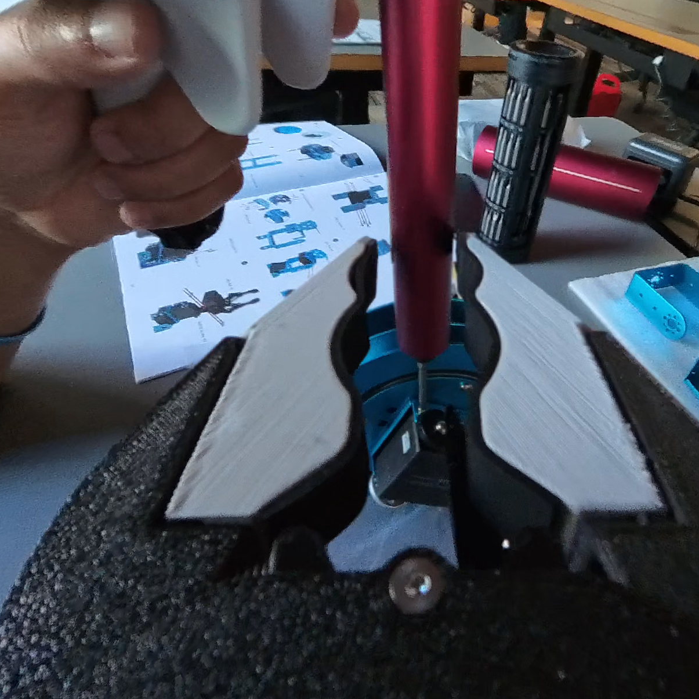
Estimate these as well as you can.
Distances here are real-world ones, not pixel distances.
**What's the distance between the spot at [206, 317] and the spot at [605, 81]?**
approx. 300.9 centimeters

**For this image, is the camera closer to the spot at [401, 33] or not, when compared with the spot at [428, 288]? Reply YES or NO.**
YES

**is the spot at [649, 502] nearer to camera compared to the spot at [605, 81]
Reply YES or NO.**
YES

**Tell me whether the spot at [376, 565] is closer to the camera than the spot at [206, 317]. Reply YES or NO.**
YES

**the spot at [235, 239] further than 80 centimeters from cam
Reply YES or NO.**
NO

